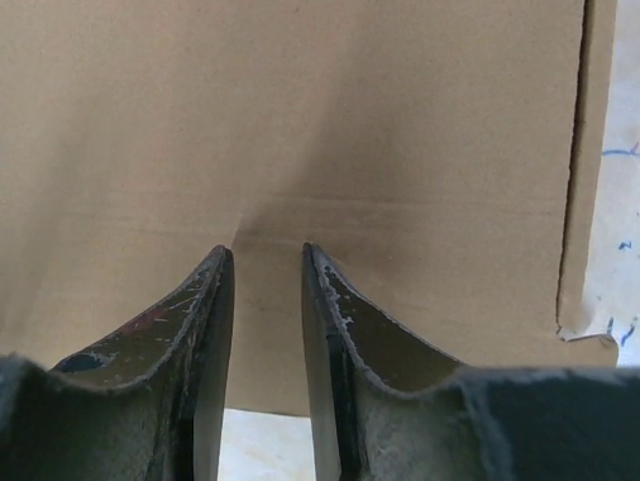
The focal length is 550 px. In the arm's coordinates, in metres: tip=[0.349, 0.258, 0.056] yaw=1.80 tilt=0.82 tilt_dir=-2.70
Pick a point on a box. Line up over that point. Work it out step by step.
Box: at (257, 62)
Where the gripper would land: (282, 243)
Offset right in the image ~ -0.007 m
Offset up in the image ~ 0.055 m
Image right, in the arm's axes = (cos(yaw), sin(yaw)) = (cos(1.80), sin(1.80)) = (-0.227, 0.974)
Image up, in the arm's axes = (-sin(yaw), cos(yaw)) = (-0.974, -0.227)
Move = offset right * image right + offset up * image up = -0.007 * (-0.227, 0.974) + 0.055 * (-0.974, -0.227) = (-0.052, -0.019) m
Goal = tip + move = (0.349, 0.258) + (-0.052, -0.019) = (0.297, 0.239) m
Length of the move = sqrt((-0.052)**2 + (-0.019)**2) = 0.055 m
Lined up to begin with (within 0.02 m)? 0.055 >= 0.02, so no
